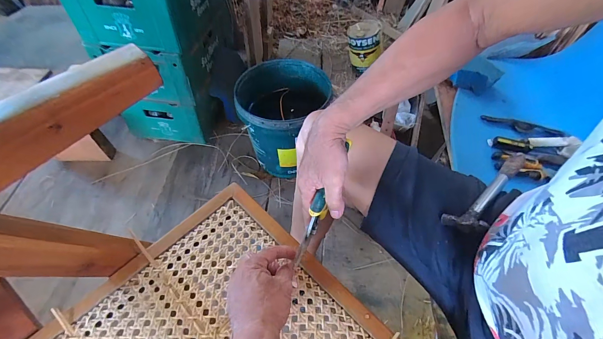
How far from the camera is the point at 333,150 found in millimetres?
364

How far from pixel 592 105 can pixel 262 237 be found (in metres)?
0.908

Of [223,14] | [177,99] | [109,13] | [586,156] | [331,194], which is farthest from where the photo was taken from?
[223,14]

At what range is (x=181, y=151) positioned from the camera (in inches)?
46.03

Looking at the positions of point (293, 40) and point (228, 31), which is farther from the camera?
point (293, 40)

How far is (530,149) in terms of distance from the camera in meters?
0.686

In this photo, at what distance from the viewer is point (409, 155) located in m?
0.489

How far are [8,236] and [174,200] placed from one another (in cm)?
76.9

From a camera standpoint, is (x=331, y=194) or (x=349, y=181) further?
(x=349, y=181)

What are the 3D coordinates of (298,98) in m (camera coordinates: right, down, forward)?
(-0.010, -0.262, 1.056)

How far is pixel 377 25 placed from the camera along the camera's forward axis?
1.340 meters

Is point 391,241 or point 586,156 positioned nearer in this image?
point 586,156

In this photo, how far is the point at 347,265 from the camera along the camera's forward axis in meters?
0.862

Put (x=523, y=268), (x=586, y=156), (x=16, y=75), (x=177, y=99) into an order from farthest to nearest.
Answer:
1. (x=16, y=75)
2. (x=177, y=99)
3. (x=523, y=268)
4. (x=586, y=156)

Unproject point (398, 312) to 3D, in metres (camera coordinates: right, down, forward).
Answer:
(0.271, 0.401, 0.799)

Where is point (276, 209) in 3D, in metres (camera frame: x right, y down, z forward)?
(-0.089, 0.142, 1.004)

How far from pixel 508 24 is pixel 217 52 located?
108.6 cm

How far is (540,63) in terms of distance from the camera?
2.423 feet

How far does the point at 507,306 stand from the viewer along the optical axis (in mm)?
276

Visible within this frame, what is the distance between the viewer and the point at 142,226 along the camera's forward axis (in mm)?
966

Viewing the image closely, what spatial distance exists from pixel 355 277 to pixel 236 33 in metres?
1.097

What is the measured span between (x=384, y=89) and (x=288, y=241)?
256mm

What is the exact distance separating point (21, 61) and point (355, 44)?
1.838 meters
